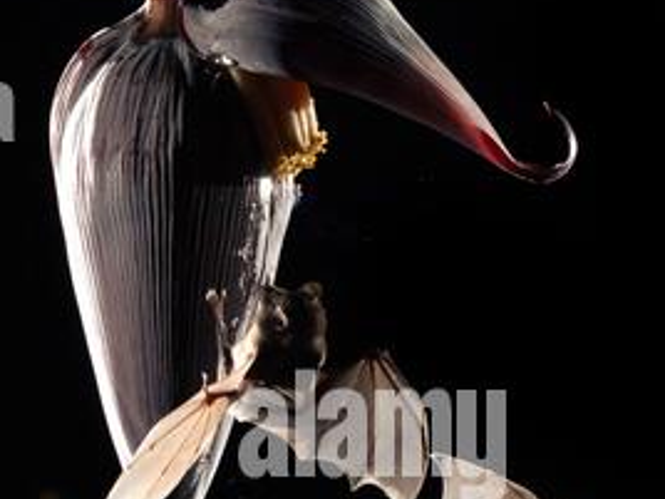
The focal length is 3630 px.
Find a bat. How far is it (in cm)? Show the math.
Location: (284, 410)
Endpoints: (145, 438), (410, 388)
Apparent size = √((410 − 145)² + (438 − 388)²) = 270 px
Real size ≈ 12.5 cm
Distance from the camera = focal length × real size / apparent size = 3630 × 12.5 / 270 = 168.1 cm
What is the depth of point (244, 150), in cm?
166.7
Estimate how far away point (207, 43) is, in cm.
165.1
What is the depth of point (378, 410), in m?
1.70
